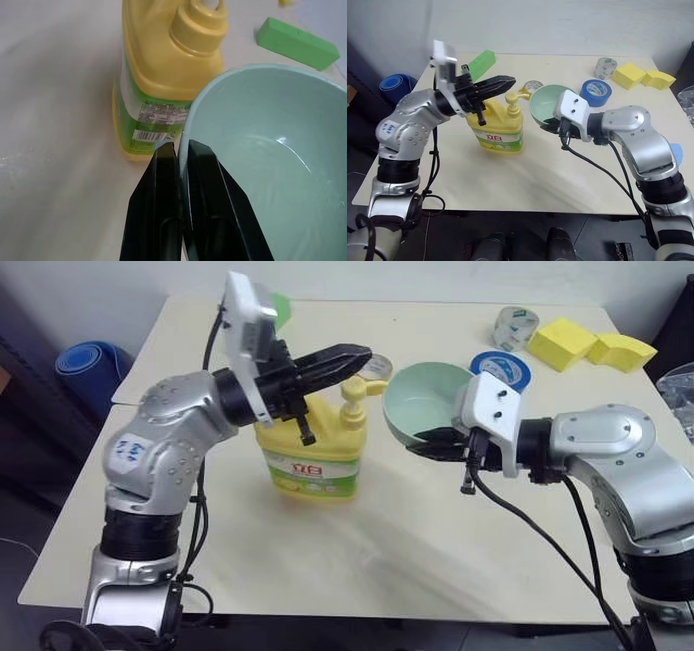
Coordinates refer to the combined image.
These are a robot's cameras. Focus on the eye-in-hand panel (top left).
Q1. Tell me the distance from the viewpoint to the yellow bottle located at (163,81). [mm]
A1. 124 millimetres

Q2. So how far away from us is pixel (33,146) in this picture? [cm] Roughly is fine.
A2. 22 centimetres

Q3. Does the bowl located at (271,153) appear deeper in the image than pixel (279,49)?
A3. no

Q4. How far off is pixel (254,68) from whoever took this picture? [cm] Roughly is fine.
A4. 11 centimetres

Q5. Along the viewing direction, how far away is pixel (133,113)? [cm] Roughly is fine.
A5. 16 centimetres

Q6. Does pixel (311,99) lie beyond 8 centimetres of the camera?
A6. yes

